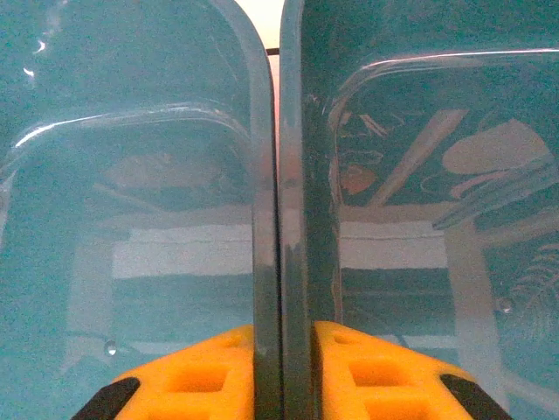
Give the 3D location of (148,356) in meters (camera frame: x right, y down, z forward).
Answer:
(-0.056, 0.062, 0.149)

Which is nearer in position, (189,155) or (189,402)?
(189,402)

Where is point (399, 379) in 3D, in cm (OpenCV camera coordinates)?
(2.4, 3.3, 6.9)

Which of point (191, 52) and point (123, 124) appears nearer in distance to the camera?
point (191, 52)

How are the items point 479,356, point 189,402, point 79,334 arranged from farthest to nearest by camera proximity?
point 79,334, point 479,356, point 189,402

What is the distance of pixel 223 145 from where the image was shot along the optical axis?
6.64 inches

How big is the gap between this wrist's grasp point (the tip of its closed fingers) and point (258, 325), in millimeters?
20

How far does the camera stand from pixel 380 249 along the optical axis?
0.145 m

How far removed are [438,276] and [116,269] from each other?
0.142 metres

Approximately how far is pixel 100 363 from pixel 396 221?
0.143 m

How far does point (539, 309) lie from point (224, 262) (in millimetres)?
128

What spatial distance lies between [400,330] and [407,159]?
0.243 ft

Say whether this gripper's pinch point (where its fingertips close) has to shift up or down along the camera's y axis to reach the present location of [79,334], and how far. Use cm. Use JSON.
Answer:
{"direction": "down", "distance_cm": 2.0}

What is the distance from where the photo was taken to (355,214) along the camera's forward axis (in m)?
0.150

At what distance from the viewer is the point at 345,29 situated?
0.150 meters

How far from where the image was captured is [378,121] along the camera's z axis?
162 millimetres

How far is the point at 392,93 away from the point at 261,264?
0.123 m

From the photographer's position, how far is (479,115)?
0.156 m

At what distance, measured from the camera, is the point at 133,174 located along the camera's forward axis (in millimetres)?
173

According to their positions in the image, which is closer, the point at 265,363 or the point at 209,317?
the point at 265,363

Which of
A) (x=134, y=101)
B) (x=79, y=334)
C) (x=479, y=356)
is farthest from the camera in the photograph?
(x=134, y=101)

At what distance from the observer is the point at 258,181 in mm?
86

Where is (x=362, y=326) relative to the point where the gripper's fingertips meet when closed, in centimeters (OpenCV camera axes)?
(3.2, 1.1, 4.5)

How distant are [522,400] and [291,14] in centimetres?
15.7

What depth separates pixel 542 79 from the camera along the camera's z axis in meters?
0.155

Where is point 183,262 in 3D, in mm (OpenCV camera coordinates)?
(-43, 22, 156)

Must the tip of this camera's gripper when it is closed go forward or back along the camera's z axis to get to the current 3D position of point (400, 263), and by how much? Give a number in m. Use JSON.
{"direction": "forward", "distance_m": 0.050}
